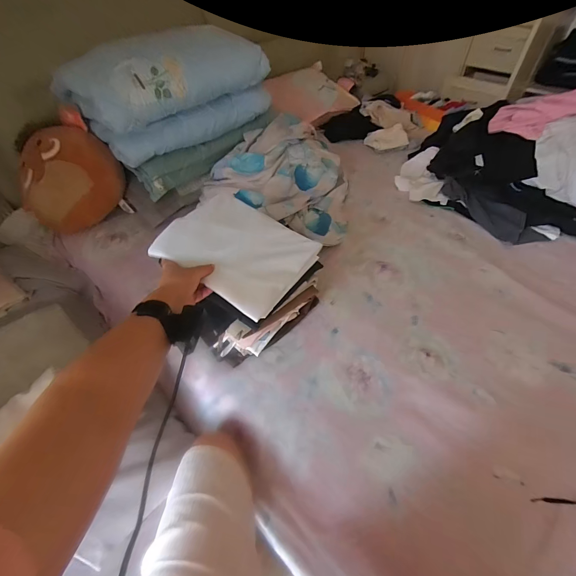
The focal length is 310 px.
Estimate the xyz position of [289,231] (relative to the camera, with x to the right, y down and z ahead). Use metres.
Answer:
(0.004, -0.130, 0.720)

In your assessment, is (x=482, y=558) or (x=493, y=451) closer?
(x=482, y=558)

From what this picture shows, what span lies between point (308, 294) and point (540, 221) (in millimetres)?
884

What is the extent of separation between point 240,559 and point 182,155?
1.085m

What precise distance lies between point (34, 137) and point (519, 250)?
151.3cm

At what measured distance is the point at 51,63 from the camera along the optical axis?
3.836ft

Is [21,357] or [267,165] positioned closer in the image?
[21,357]

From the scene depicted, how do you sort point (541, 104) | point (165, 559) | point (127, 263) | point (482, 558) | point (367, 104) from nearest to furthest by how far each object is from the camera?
1. point (165, 559)
2. point (482, 558)
3. point (127, 263)
4. point (541, 104)
5. point (367, 104)

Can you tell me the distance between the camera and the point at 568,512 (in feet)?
1.684

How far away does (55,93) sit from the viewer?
103.3 cm

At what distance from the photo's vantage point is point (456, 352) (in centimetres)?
72.3

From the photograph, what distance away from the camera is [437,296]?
0.834 metres

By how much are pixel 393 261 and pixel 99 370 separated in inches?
32.41

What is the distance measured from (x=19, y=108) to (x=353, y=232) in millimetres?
1279

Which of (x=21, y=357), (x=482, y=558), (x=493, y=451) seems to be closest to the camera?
(x=482, y=558)

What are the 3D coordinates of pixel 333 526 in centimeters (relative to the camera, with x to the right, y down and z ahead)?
(8.0, 42.1, 55.3)

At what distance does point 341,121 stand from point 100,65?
43.86 inches

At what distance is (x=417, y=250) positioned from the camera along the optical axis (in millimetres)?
970

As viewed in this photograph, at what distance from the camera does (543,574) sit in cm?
47.4

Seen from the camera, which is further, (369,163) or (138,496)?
(369,163)

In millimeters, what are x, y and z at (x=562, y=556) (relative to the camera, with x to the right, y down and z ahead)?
(424, 415, 483)

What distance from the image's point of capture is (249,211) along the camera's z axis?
72.2 cm

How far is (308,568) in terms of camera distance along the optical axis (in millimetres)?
565
